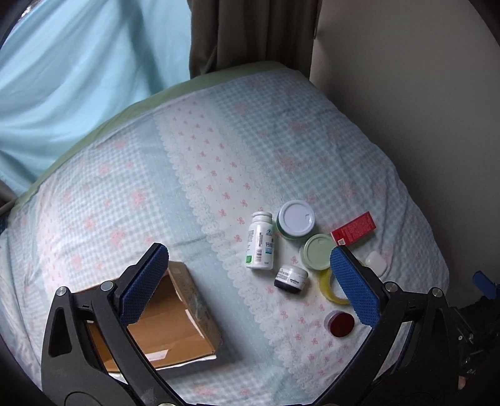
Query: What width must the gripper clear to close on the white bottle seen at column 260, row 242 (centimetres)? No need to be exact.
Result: about 5 cm
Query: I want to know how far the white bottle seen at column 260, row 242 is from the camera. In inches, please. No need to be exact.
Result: about 13 in
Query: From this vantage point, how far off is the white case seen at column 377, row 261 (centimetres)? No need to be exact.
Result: about 33 cm
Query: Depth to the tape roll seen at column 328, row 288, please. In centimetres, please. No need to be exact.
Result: about 31 cm
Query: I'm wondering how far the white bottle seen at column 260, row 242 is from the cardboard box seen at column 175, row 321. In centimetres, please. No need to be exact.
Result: about 24 cm
